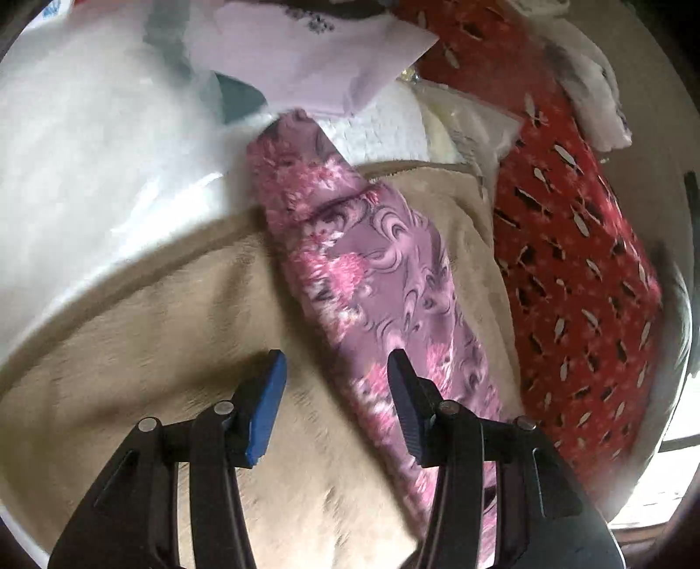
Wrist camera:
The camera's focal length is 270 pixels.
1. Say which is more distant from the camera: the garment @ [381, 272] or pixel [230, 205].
the garment @ [381, 272]
